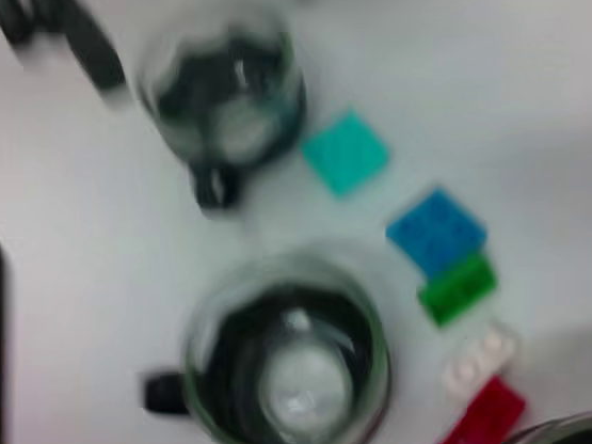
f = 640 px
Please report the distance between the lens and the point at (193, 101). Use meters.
Approximately 0.30 meters.
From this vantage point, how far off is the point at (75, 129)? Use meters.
Approximately 0.34 meters.
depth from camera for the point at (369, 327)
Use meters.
Approximately 0.23 meters.
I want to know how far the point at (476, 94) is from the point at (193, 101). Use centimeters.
Approximately 13 centimeters.
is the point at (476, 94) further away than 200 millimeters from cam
Yep.
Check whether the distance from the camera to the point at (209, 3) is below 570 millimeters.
Yep.
